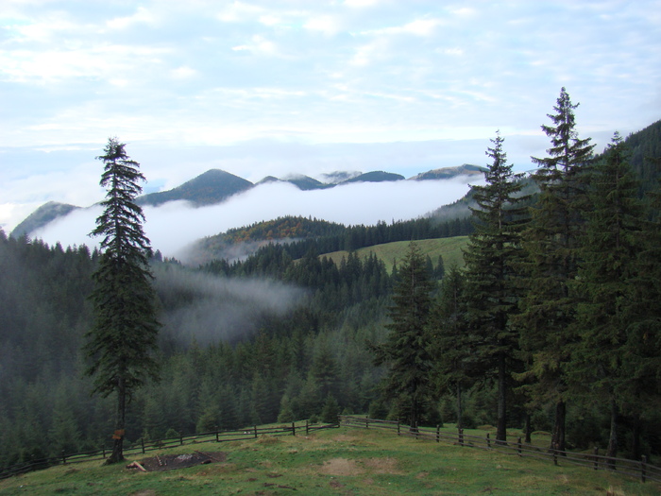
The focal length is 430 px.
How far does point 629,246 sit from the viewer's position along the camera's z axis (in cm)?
2031

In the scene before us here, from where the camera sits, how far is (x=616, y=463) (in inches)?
893

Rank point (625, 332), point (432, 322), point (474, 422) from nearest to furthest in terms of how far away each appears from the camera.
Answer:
point (625, 332)
point (432, 322)
point (474, 422)

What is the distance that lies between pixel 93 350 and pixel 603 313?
29.1 metres

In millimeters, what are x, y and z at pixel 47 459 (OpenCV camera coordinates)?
(-19549, 14621, 29625)

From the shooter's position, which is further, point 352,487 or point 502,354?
point 502,354

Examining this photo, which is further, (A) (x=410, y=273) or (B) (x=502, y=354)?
(A) (x=410, y=273)

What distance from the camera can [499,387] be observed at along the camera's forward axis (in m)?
28.7

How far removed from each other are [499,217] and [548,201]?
395 centimetres

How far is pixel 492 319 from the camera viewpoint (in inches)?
1104

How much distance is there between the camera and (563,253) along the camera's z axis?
74.3ft

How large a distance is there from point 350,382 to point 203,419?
27790 millimetres

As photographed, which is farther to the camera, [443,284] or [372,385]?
[372,385]

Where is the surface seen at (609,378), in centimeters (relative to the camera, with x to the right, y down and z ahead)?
(1342, 627, 2061)

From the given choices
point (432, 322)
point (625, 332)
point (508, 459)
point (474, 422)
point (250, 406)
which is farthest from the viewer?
point (250, 406)

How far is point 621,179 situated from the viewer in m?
20.0

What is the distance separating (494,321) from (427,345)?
24.0ft

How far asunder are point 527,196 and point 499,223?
2.28m

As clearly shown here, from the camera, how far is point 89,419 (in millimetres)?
76125

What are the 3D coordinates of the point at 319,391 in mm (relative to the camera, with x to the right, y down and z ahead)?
(-1843, 24363, 72750)

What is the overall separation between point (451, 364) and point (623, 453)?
35.7 ft

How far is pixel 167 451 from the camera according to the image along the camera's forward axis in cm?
2952

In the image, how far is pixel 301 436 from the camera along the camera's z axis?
3472 centimetres
